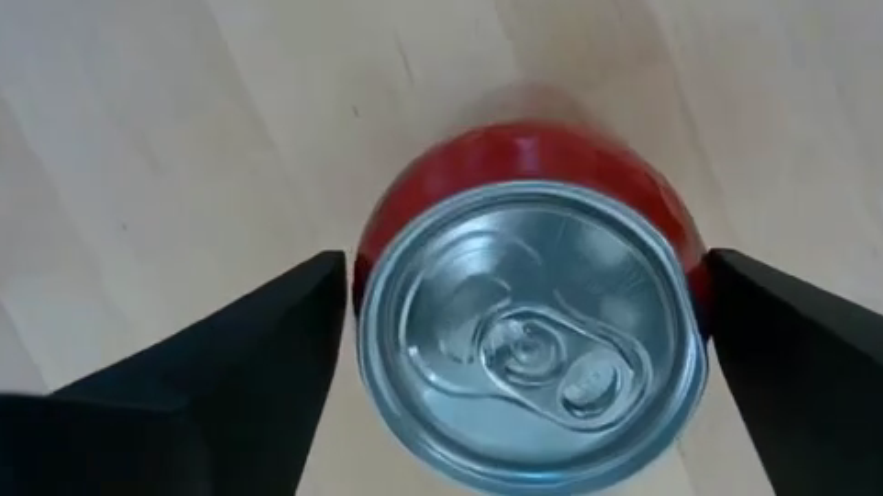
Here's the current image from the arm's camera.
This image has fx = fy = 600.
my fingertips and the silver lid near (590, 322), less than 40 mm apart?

Yes

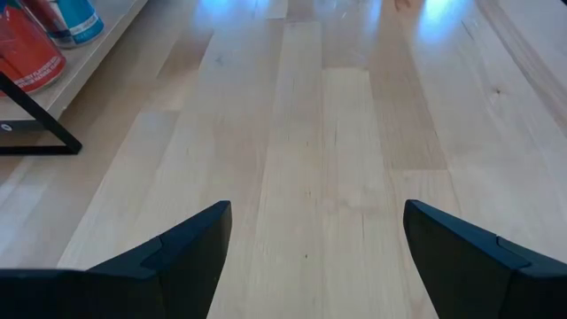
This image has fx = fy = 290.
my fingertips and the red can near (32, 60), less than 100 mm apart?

No

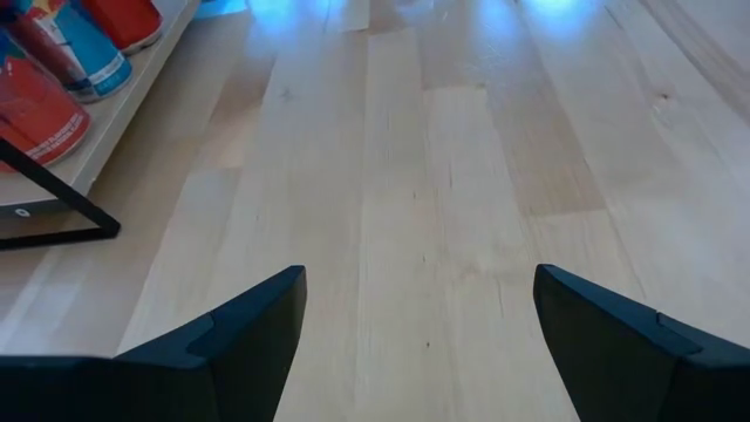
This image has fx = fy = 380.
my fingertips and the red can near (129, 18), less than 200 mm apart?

No

